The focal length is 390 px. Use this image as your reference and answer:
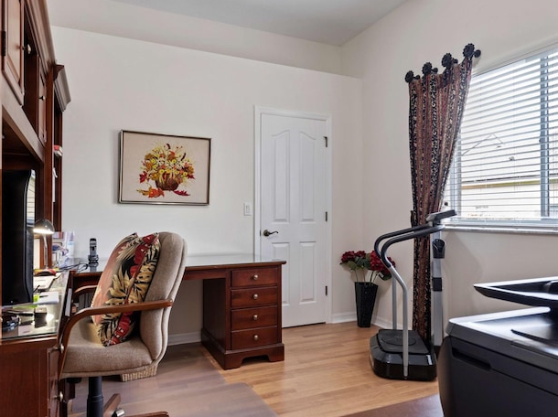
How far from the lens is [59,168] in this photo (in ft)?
9.67

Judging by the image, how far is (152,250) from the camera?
6.01 ft

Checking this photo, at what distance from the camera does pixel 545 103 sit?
2.55 metres

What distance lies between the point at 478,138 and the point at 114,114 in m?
2.90

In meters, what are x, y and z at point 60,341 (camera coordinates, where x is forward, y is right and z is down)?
(1.55, -0.88, 0.54)

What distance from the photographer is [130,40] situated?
129 inches

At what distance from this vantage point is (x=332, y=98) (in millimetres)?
4103

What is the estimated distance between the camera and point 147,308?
69.1 inches

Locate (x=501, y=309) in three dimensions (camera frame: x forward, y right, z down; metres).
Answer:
(2.64, 1.50, 0.68)

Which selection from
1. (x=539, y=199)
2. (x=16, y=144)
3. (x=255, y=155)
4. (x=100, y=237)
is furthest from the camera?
(x=255, y=155)

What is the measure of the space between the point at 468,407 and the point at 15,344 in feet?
3.53

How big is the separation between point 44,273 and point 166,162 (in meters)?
1.47

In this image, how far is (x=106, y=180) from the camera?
10.4ft

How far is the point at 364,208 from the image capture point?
4.19 meters

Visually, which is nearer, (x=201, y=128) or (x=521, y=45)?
(x=521, y=45)

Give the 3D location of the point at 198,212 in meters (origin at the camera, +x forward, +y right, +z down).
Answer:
(3.49, -0.73, 0.04)

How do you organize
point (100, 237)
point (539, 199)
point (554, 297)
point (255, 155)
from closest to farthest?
point (554, 297) → point (539, 199) → point (100, 237) → point (255, 155)

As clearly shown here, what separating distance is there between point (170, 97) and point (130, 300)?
2.16 metres

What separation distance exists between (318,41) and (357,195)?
185 centimetres

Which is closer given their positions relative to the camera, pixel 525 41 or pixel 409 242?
pixel 525 41

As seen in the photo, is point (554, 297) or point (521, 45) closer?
point (554, 297)

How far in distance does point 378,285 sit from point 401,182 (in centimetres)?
108

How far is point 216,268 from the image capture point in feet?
9.37
